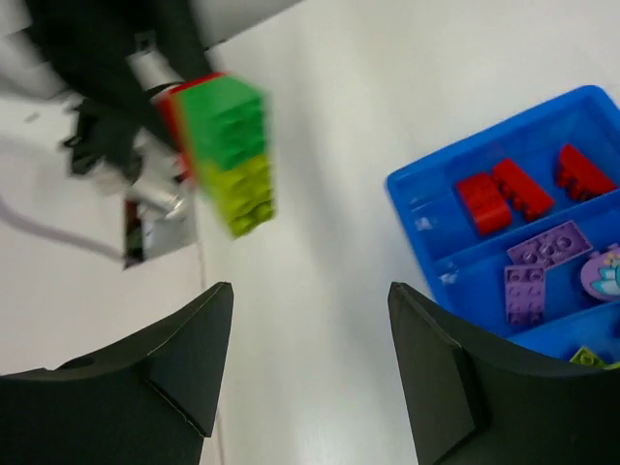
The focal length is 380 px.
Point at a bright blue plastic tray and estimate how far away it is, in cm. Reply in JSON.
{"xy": [461, 262], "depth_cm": 36.5}
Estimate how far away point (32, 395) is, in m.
0.044
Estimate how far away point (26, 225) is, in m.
0.663
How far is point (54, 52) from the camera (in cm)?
18.6
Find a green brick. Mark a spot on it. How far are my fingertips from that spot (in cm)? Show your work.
Where the fingertips would meet: pixel (309, 292), depth: about 14.9 cm
Green brick: pixel (223, 108), depth: about 16.7 cm
Forward = object depth - fingertip depth = 16.7 - 14.9 = 1.8 cm
Right of the fingertips: about -3.8 cm
Down from the fingertips: about -7.8 cm
Total distance = sqrt(forward^2 + right^2 + down^2) = sqrt(1.8^2 + (-3.8)^2 + (-7.8)^2) = 8.9 cm
